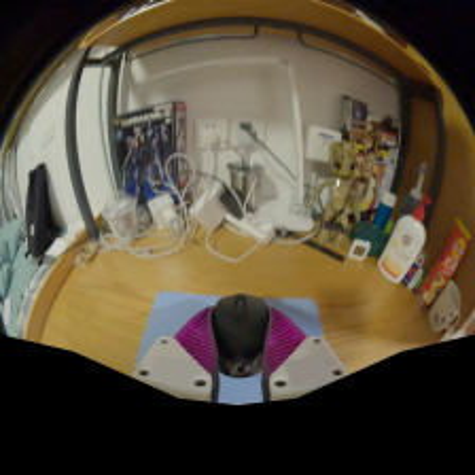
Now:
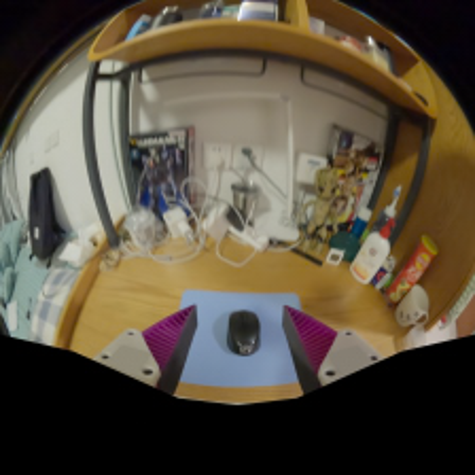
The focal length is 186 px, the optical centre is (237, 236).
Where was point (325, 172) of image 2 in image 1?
[341, 145]
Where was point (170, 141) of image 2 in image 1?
[156, 116]
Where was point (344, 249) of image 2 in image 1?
[369, 241]
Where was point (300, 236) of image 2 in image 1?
[314, 226]
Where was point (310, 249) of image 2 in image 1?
[328, 241]
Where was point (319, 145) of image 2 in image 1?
[330, 120]
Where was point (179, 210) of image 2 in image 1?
[166, 197]
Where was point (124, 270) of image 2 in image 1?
[98, 265]
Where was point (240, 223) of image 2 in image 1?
[238, 209]
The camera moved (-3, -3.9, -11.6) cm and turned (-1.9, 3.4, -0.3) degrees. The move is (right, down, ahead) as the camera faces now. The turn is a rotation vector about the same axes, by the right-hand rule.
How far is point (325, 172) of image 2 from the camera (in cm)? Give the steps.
In image 1: (341, 145)
Lens distortion: too large to triangulate
Estimated depth ≈ 45.8 cm
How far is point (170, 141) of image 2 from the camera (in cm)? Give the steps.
In image 1: (156, 116)
Lens distortion: too large to triangulate
Estimated depth ≈ 43.1 cm
